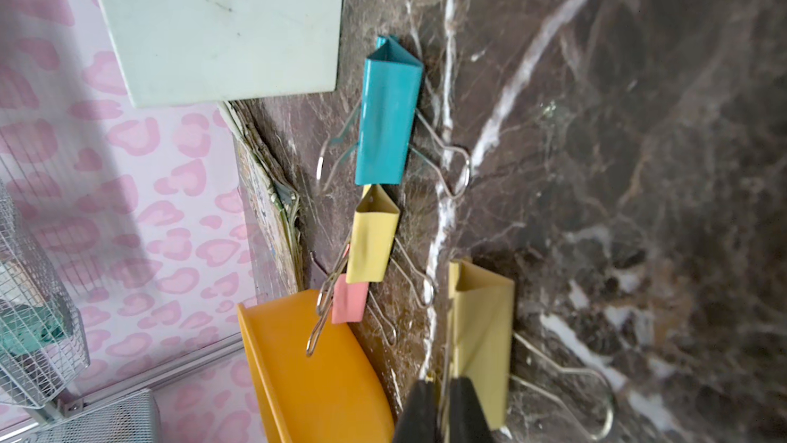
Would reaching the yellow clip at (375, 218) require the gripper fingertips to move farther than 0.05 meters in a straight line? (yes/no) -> yes
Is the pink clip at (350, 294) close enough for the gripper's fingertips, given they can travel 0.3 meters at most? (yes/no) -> yes
